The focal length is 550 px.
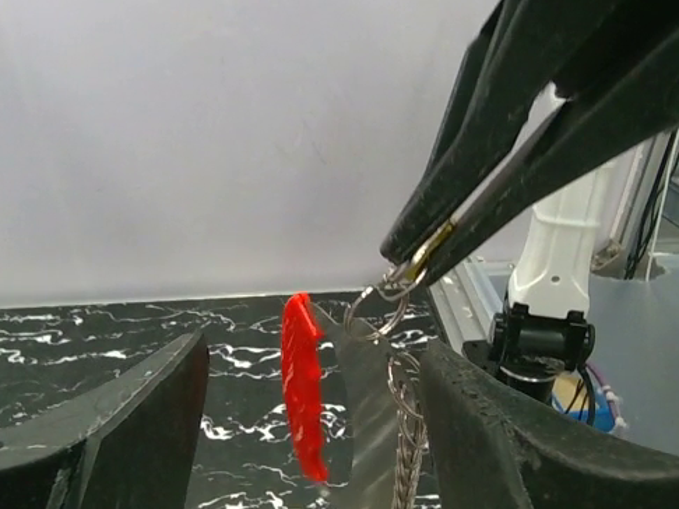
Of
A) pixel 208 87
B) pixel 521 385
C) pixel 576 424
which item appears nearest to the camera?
pixel 576 424

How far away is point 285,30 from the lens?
2.064ft

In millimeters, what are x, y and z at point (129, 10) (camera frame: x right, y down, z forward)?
(-232, -269, 604)

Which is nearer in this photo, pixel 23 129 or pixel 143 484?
pixel 143 484

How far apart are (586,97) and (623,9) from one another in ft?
0.07

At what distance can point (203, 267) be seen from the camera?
2.590ft

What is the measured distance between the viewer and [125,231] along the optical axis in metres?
0.75

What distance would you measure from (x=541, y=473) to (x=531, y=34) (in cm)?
9.3

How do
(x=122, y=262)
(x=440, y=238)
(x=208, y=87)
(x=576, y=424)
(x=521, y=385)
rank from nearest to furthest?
(x=576, y=424) → (x=440, y=238) → (x=521, y=385) → (x=208, y=87) → (x=122, y=262)

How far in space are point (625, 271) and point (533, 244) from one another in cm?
40.5

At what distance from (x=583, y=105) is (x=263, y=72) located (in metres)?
0.57

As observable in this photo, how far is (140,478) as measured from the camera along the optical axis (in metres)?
0.10

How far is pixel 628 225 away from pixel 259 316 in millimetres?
535

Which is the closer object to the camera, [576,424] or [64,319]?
[576,424]

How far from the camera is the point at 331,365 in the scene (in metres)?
0.64

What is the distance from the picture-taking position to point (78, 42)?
0.62 m

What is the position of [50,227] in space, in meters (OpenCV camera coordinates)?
(-0.397, -0.038, 0.738)

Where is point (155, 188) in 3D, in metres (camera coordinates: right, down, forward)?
(-0.243, -0.087, 0.719)

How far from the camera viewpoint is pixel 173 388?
4.63 inches

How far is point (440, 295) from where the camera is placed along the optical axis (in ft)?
2.51

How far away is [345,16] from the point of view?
2.054ft

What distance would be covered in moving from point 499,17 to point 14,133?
67.8cm

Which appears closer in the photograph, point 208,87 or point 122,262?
point 208,87
